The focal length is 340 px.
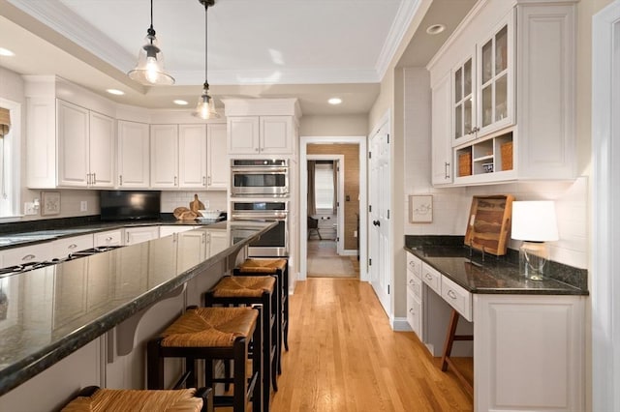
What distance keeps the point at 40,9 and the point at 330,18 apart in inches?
85.8

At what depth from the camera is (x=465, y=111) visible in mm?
2379

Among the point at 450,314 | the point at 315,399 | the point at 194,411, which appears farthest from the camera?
the point at 450,314

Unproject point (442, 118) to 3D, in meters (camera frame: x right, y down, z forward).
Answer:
(1.09, -0.73, 2.78)

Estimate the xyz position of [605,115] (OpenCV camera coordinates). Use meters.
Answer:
(1.34, -0.41, 1.52)

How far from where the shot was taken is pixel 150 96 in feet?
13.2

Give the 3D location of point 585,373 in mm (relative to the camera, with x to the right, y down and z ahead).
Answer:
(1364, 832, 1661)

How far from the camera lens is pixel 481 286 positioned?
70.3 inches

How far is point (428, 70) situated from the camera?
10.1 ft

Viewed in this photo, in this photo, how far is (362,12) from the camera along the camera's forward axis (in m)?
2.64

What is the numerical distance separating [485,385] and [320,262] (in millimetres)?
4791

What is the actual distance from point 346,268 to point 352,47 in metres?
3.80

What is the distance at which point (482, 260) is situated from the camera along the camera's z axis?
240cm

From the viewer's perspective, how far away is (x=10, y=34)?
2510 mm

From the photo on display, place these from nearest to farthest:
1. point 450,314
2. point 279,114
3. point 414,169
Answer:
1. point 450,314
2. point 414,169
3. point 279,114

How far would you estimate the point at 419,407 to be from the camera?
205 centimetres

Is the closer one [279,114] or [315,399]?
[315,399]

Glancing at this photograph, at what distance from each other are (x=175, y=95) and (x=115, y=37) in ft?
3.09

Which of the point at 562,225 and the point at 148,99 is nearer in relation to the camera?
the point at 562,225

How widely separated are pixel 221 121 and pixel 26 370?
447 cm

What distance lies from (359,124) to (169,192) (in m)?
2.99

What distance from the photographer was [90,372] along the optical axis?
0.96 metres

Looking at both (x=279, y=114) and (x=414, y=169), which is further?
(x=279, y=114)
